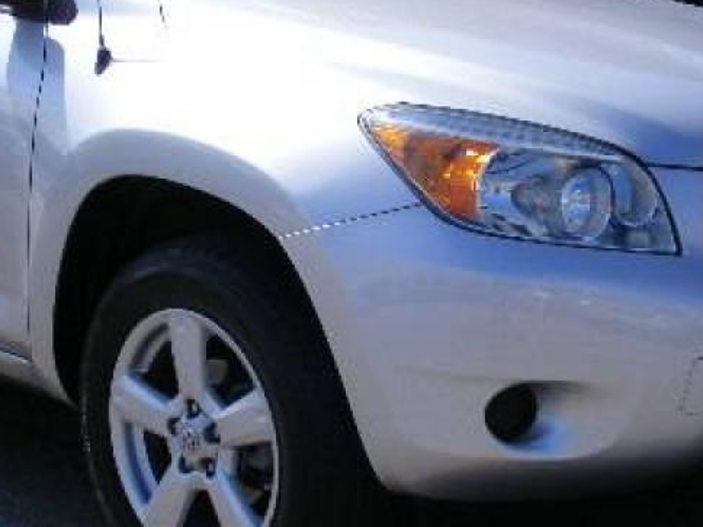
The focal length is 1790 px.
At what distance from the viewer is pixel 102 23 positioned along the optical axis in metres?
3.94

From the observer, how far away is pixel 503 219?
328 cm

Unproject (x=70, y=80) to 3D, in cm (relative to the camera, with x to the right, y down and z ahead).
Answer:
(-62, -40, 394)

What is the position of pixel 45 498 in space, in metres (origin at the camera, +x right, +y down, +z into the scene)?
(-0.80, 0.62, 4.67)

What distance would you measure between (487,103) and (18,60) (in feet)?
4.10

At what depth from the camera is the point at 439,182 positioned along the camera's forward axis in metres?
3.31

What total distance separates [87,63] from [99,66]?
4cm

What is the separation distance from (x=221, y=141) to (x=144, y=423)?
0.67 metres

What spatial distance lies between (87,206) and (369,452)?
37.1 inches

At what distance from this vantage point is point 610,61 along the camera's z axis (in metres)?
3.66

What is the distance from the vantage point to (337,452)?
11.3 ft

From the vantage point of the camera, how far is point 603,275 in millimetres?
3225

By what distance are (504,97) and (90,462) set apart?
1.29 metres

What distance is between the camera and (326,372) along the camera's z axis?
11.4ft

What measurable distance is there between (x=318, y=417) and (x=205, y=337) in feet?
1.20

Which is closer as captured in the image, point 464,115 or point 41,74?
point 464,115

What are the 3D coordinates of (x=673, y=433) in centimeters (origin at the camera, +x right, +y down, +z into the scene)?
(58, 31, 328)

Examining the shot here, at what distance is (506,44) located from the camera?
145 inches

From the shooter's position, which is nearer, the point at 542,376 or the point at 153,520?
the point at 542,376

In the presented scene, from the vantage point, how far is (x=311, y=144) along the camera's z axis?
342cm

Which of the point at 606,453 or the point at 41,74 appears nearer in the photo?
the point at 606,453
